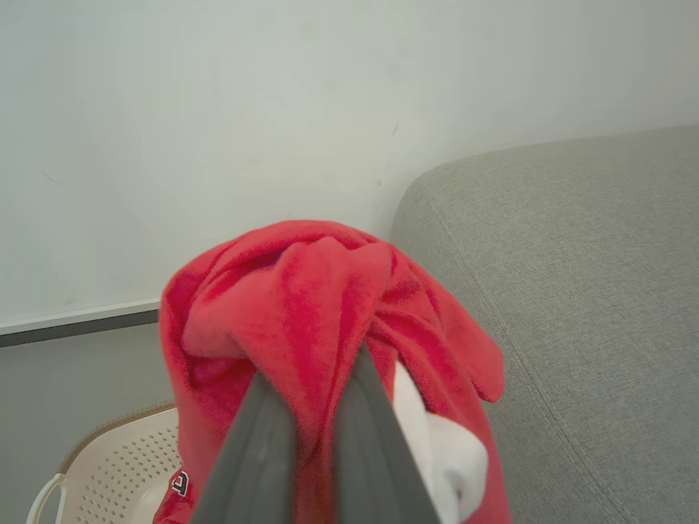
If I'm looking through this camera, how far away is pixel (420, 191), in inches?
The camera is 19.9 inches from pixel (420, 191).
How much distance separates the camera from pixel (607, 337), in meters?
It's roughly 0.270 meters from the lens.
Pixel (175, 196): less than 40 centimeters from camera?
No
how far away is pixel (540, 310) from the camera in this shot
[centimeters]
I'd say 30.5 centimeters.
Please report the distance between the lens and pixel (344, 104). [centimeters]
Depth: 56.2 centimeters.
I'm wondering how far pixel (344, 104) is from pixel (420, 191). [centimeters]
That's roughly 19.4 centimeters.
